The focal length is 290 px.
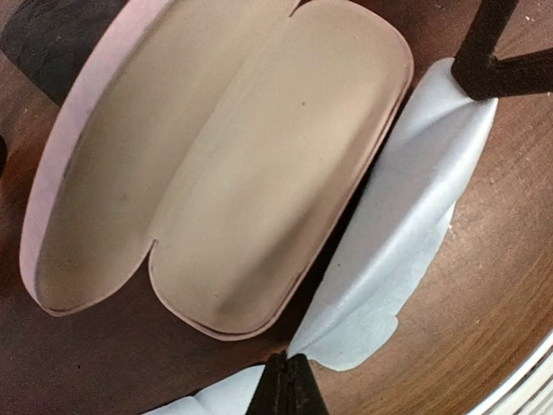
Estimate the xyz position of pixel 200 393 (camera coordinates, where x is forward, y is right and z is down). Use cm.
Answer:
(13.2, -4.5, 9.5)

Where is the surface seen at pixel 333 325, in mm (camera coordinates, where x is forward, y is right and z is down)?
(89, 16, 35)

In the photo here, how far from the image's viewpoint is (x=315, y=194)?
0.13 m

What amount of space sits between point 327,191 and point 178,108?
0.07m

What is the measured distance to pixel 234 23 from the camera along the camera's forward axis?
95 millimetres

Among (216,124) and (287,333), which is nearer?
(216,124)

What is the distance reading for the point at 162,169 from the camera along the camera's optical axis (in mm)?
106

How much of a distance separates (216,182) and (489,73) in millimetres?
116

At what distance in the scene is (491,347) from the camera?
0.431ft

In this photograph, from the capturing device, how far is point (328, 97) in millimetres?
126

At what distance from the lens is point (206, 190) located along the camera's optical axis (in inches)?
4.82

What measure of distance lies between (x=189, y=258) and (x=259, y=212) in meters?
0.04

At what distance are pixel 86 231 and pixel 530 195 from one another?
0.717 feet

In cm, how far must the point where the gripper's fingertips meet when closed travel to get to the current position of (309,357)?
3.4

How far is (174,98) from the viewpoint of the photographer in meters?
0.10

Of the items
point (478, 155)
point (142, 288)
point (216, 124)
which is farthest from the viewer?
point (142, 288)

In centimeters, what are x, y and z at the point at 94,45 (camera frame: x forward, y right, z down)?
(9.2, -8.1, -7.3)

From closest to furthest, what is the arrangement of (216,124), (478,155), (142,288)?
(478,155), (216,124), (142,288)

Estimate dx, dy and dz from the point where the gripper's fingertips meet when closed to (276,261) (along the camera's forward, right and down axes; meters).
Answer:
(0.034, -0.004, -0.033)

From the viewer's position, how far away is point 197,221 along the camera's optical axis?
12.3 centimetres

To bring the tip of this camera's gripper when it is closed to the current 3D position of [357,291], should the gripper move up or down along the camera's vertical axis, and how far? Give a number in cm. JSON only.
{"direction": "up", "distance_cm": 3.0}

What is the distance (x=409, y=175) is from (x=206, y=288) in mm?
96

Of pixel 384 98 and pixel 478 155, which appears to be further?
pixel 384 98

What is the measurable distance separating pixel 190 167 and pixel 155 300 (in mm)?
70

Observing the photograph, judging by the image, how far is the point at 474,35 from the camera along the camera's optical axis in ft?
0.22

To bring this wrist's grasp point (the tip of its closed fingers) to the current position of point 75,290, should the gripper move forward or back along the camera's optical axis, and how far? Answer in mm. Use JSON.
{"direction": "back", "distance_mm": 17}

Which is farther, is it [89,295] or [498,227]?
[498,227]
